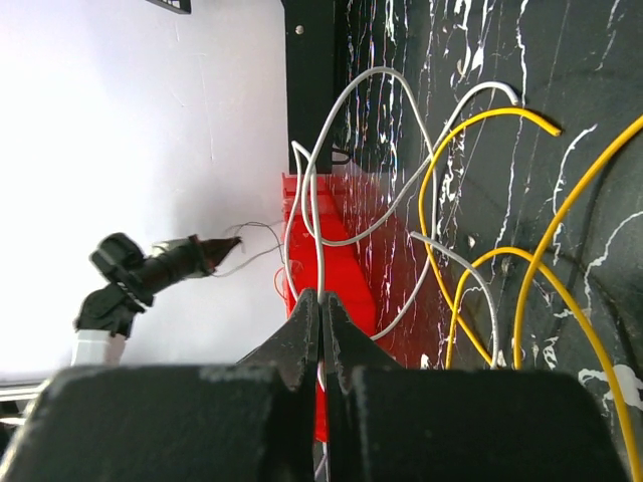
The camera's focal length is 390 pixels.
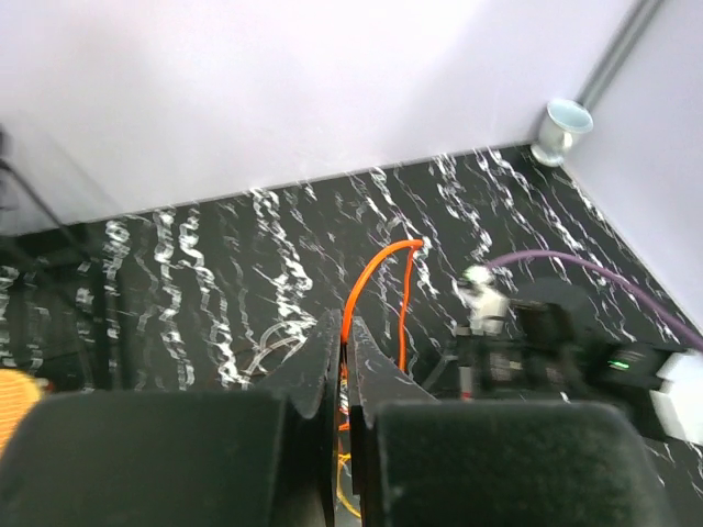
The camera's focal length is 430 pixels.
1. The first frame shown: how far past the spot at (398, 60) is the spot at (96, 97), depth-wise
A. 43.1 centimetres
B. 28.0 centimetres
A. 43.1 centimetres
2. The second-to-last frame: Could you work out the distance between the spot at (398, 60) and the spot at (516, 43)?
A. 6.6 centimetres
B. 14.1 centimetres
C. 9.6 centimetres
B. 14.1 centimetres
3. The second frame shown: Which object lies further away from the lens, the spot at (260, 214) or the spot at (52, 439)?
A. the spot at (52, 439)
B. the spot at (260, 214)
B. the spot at (260, 214)
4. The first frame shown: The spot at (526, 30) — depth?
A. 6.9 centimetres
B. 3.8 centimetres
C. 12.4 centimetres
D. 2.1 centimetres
C. 12.4 centimetres
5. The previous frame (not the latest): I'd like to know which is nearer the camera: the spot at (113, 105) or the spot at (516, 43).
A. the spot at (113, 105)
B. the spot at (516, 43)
B. the spot at (516, 43)
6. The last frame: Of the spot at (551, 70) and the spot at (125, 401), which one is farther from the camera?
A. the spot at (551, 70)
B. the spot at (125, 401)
A. the spot at (551, 70)
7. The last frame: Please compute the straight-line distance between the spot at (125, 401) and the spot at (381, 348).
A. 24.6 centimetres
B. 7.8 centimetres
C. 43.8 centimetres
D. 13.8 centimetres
B. 7.8 centimetres
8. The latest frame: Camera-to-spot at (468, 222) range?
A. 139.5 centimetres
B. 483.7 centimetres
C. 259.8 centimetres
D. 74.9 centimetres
D. 74.9 centimetres
